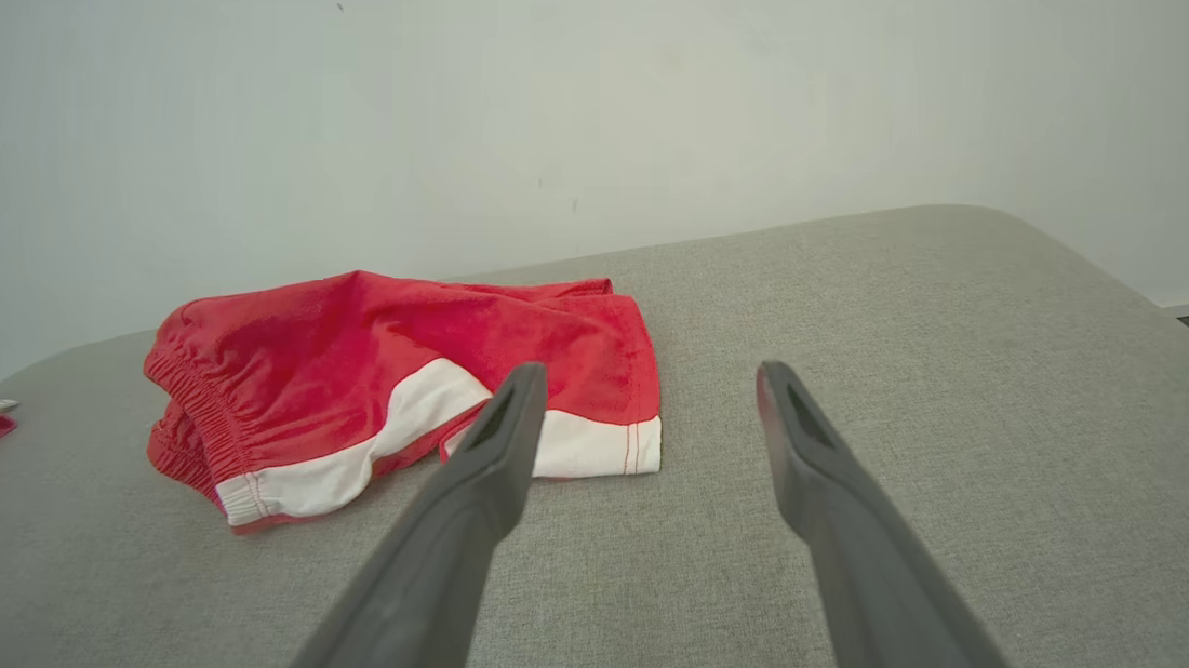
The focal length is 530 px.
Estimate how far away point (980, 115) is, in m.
0.579
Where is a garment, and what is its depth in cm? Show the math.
Pixel: (388, 365)
Endpoints: (157, 424), (654, 349)
Apparent size = √((654 - 157)² + (424 - 349)²) = 503 px
True size ≈ 26.5 cm
Depth = focal length · true size / apparent size = 530 · 26.5 / 503 = 27.9 cm
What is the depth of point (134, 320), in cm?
69.2
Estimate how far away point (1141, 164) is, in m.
0.613
